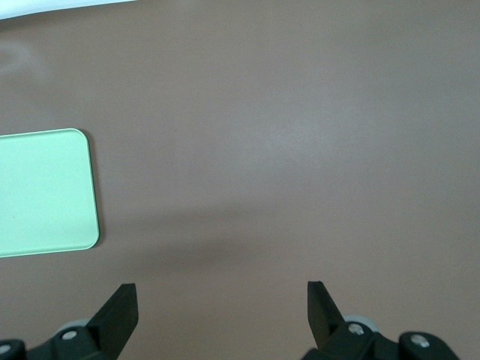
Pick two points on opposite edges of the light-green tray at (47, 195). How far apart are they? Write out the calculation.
Physical size ≈ 26.7 cm
Edges: (38, 132), (50, 252)
Apparent size = √((50 − 38)² + (252 − 132)²) = 121 px
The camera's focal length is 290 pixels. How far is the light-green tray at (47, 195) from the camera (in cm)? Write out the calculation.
Distance from the camera = focal length × physical size ÷ apparent size = 290 × 26.7 ÷ 121 = 64.0 cm
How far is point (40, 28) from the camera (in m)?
0.624
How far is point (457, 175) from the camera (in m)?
0.614
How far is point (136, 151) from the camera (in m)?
0.630
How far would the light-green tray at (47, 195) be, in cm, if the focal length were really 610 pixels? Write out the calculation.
Distance from the camera = focal length × physical size ÷ apparent size = 610 × 26.7 ÷ 121 = 134.6 cm
